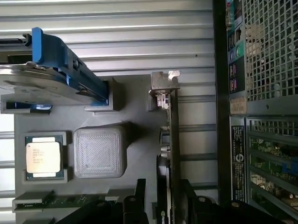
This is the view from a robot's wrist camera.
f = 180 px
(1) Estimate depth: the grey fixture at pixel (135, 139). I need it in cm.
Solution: 24 centimetres
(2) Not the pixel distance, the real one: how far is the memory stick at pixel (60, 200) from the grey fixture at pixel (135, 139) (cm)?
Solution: 12 centimetres
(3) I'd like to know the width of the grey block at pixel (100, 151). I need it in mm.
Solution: 29 millimetres
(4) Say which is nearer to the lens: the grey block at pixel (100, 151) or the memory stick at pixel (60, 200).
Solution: the grey block
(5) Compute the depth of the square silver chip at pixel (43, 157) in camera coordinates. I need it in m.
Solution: 0.22 metres
